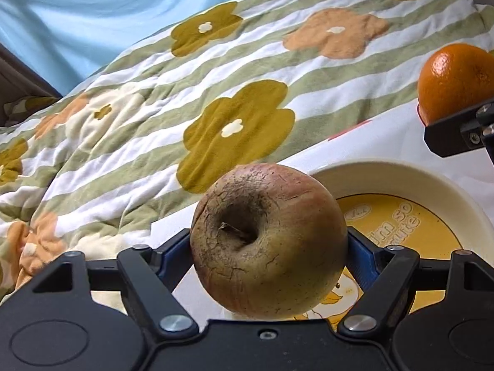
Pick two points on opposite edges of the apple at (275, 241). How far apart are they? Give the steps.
True size ≈ 6.5 cm
Opposite edges: (190, 241), (347, 241)
Apparent size = 347 − 190 = 157 px
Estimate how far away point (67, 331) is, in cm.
5.0
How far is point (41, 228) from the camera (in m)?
0.634
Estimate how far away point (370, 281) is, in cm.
10.4
